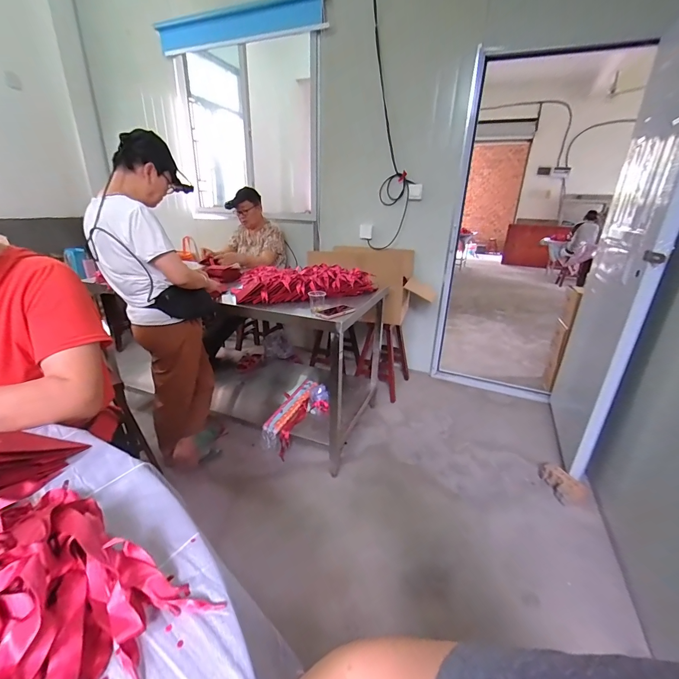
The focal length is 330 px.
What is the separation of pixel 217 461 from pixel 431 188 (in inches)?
77.30

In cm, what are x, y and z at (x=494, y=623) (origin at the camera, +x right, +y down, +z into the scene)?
(49.7, 91.1, 107.2)

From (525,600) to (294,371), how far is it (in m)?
1.738

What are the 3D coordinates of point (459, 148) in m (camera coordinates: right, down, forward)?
(0.677, -1.080, 1.889)

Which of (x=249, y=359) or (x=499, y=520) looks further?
(x=249, y=359)

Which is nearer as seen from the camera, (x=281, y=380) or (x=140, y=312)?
(x=140, y=312)

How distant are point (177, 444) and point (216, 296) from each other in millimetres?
697

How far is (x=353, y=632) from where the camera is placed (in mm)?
986

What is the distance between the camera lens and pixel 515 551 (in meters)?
1.267

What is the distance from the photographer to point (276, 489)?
56.30 inches

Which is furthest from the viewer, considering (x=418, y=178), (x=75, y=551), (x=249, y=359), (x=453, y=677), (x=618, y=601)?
(x=249, y=359)

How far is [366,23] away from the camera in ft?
6.018

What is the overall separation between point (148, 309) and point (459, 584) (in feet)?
4.934

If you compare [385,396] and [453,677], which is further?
[385,396]

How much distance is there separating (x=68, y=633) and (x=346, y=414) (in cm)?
148.8

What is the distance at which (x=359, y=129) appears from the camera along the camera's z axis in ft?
6.878

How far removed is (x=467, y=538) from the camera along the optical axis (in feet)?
4.347

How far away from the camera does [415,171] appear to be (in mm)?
2041

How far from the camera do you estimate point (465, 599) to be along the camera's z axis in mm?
1138

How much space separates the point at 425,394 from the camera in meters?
2.360

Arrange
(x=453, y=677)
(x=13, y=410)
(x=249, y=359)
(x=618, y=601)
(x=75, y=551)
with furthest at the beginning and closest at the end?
(x=249, y=359) → (x=618, y=601) → (x=13, y=410) → (x=75, y=551) → (x=453, y=677)

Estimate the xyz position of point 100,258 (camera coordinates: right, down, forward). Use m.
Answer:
(-0.847, -0.287, 1.187)

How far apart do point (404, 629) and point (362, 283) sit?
1.310 meters
